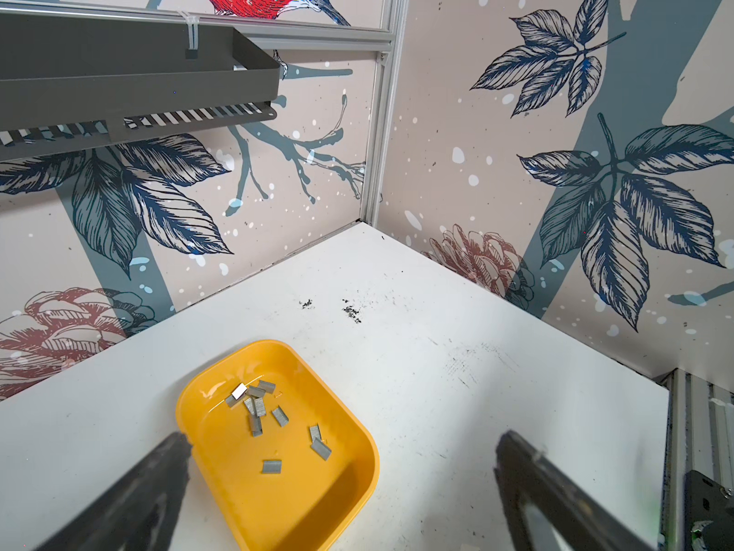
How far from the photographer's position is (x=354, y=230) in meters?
0.851

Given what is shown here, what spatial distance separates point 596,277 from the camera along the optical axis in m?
0.634

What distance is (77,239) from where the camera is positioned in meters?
0.412

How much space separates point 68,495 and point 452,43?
2.890ft

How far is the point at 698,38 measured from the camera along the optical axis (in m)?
0.431

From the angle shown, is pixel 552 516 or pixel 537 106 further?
pixel 537 106

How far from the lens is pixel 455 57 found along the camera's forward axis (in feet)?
2.041

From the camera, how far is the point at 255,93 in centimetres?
37.1

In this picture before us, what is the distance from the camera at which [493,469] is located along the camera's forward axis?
0.433 meters

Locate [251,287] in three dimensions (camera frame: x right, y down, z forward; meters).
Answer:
(-0.244, 0.023, 0.629)

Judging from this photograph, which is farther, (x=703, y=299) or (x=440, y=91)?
(x=440, y=91)

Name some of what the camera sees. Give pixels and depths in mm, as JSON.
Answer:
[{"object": "staples", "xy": [256, 409], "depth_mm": 432}, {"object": "yellow tray", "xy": [374, 462], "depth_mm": 352}]

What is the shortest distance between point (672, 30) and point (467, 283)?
18.46 inches

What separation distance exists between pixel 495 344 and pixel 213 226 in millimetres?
576

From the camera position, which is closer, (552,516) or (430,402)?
(552,516)

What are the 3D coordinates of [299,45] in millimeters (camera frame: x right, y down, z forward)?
(-118, -370, 517)

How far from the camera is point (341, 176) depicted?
0.796 meters

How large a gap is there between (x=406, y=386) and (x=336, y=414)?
14.4 centimetres
